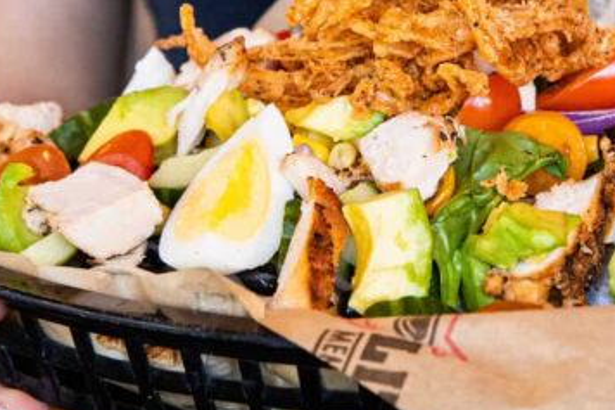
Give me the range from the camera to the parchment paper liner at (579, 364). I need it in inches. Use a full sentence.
The depth of the parchment paper liner at (579, 364) is 22.5 in.
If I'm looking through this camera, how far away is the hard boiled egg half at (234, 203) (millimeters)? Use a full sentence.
The hard boiled egg half at (234, 203) is at a depth of 631 mm.
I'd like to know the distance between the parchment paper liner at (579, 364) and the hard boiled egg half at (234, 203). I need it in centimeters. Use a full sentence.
From the parchment paper liner at (579, 364) to the hard boiled egg half at (234, 203) it is 10.8 cm.
